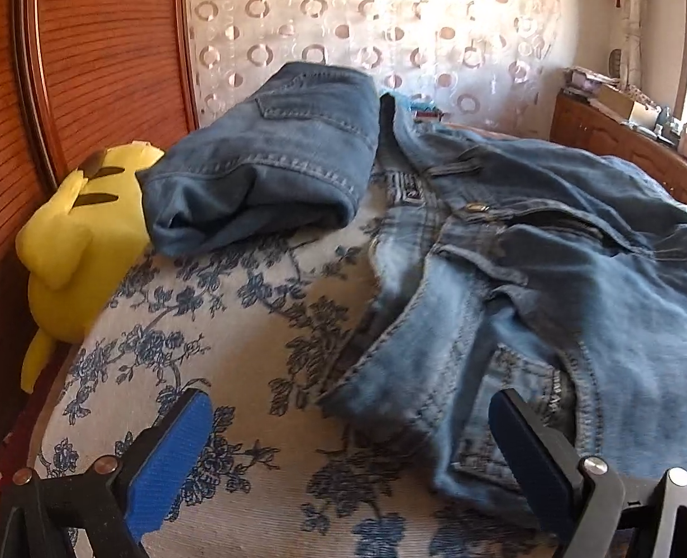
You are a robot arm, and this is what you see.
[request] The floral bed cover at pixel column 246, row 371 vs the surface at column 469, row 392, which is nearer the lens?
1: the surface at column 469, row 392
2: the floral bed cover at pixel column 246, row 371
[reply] 1
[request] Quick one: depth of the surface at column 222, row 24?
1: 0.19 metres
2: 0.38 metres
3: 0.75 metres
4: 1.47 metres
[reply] 4
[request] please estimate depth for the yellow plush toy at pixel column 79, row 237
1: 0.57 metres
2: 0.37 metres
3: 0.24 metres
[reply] 2
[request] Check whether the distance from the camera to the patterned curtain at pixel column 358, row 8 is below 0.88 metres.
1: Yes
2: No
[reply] 2
